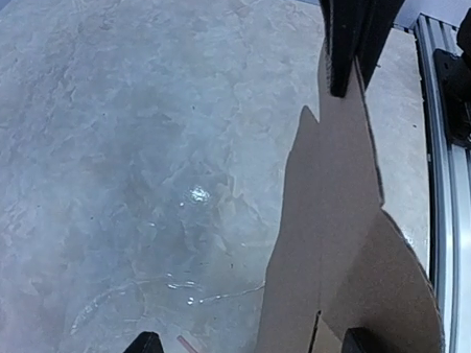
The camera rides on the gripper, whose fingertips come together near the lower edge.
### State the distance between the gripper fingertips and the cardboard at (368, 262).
about 4.0 cm

